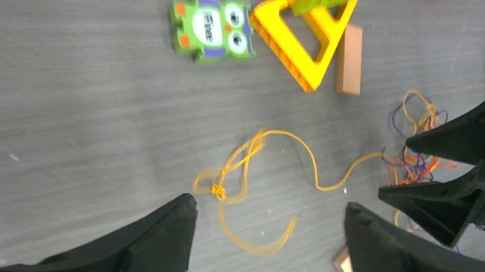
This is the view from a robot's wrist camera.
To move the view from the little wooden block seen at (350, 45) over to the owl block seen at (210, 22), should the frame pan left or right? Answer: left
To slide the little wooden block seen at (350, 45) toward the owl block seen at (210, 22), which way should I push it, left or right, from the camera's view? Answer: left
